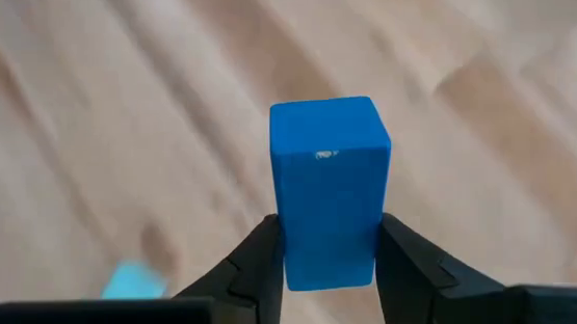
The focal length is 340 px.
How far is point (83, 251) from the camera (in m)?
0.223
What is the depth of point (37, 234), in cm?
23.0
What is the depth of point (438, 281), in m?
0.063
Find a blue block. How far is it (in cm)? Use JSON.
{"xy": [330, 137], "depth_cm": 8.3}
